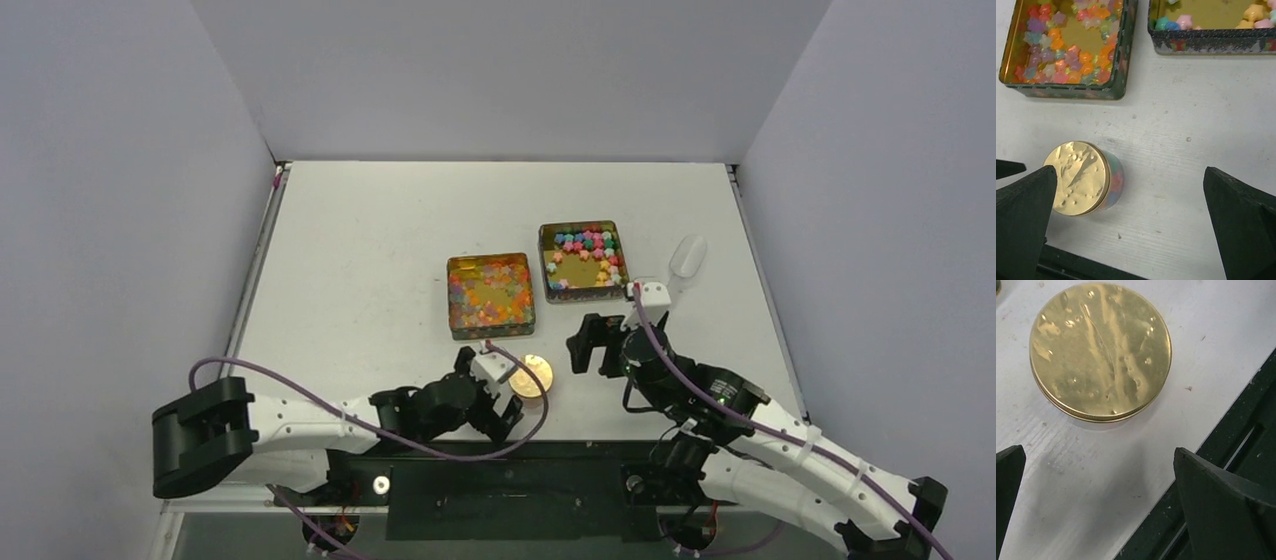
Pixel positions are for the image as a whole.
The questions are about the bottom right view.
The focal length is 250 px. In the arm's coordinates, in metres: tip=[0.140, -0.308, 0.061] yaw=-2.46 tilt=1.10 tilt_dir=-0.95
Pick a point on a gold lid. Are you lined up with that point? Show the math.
Gold lid: pixel (1100, 350)
Going straight down, the gripper lands at: (1092, 457)
Error right in the picture ≈ -0.001 m
Error up in the picture ≈ 0.055 m
Picture right, in the arm's axes = (cos(yaw), sin(yaw)) = (cos(-2.46), sin(-2.46)) = (-0.777, -0.630)
Picture up, in the arm's axes = (-sin(yaw), cos(yaw)) = (0.630, -0.777)
Move = error right · picture right + error up · picture up = -0.001 · (-0.777, -0.630) + 0.055 · (0.630, -0.777) = (0.035, -0.042) m
Goal = tip + move = (0.140, -0.308) + (0.035, -0.042) = (0.175, -0.350) m
Distance to move = √(0.035² + (-0.042)²) = 0.055 m
Lined up (within 0.02 m)? 0.055 ≥ 0.02, so no
